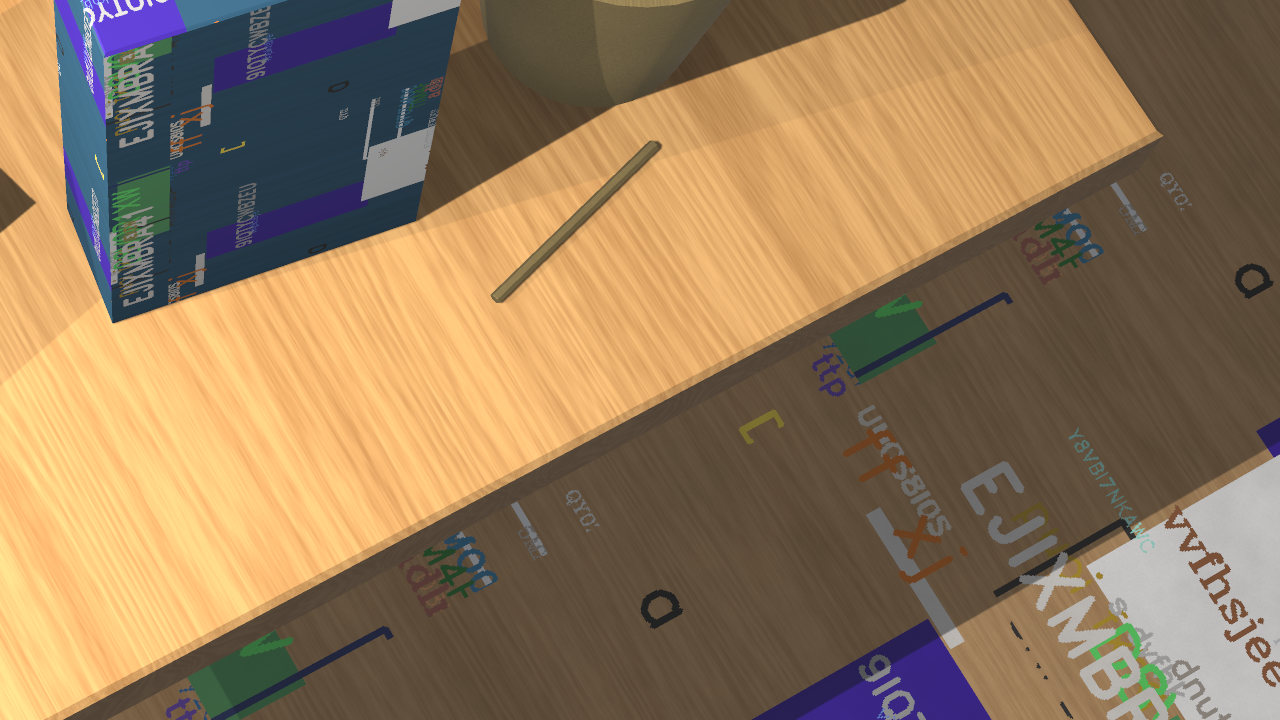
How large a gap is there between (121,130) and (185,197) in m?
0.057

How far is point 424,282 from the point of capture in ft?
2.899

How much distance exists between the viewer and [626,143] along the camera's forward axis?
908 mm

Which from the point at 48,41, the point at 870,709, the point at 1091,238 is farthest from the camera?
the point at 1091,238

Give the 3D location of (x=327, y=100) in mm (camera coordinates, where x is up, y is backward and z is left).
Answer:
(65, -782, 79)

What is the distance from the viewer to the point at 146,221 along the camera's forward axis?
31.75 inches

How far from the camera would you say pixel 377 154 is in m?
0.830

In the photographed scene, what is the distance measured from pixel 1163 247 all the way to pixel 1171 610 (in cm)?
19.5

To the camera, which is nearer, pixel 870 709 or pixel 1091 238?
pixel 870 709

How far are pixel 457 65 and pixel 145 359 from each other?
5.05 inches

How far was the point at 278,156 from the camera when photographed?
2.633 feet

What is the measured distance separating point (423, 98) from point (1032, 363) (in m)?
0.815

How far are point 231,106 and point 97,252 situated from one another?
9.9cm

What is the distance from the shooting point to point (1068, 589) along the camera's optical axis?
5.048ft

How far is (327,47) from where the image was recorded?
75.2 centimetres

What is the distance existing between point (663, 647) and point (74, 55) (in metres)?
0.790

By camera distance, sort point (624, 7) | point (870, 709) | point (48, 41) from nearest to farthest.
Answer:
point (624, 7) → point (48, 41) → point (870, 709)

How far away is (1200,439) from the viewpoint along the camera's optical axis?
1577 millimetres

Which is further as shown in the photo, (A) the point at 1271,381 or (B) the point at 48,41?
(A) the point at 1271,381

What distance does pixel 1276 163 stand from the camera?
1.638m

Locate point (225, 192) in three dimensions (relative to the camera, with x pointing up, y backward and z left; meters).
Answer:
(0.044, -0.810, 0.108)

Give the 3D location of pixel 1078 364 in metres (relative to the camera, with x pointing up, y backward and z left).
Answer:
(-0.002, -1.581, -0.223)
